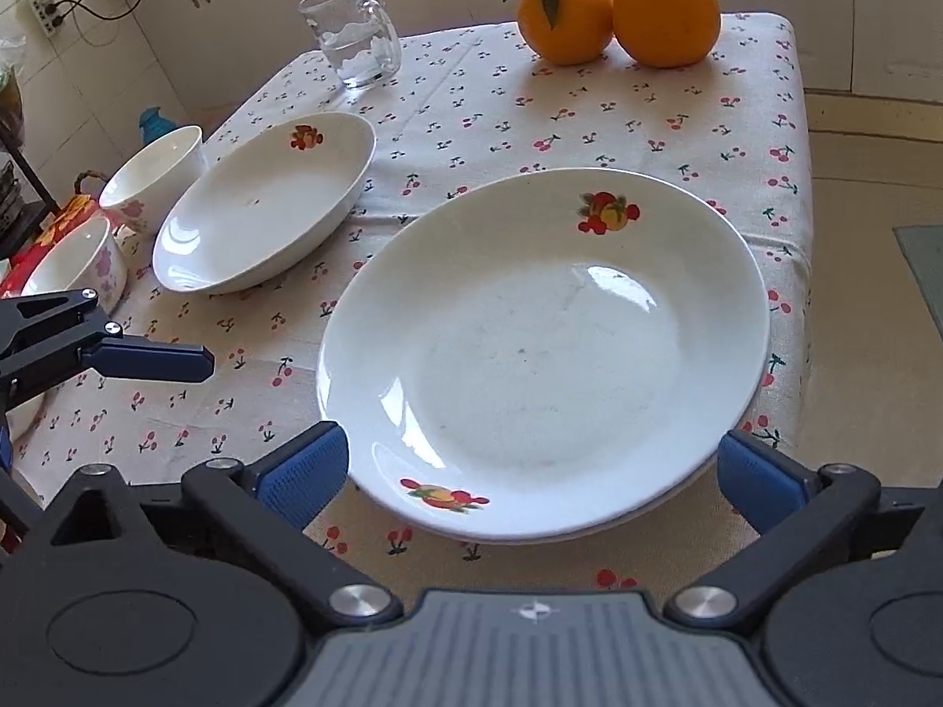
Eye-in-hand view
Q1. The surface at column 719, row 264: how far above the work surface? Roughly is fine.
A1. 2 inches

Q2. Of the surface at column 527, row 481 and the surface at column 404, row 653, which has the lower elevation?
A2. the surface at column 527, row 481

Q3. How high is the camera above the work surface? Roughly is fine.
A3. 8 inches

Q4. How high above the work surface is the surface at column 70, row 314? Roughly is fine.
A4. 4 inches

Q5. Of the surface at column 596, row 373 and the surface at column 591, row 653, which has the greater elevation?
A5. the surface at column 591, row 653

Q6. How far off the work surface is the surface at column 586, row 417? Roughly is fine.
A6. 1 inch

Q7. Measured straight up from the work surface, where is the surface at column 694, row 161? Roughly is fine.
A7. 0 inches

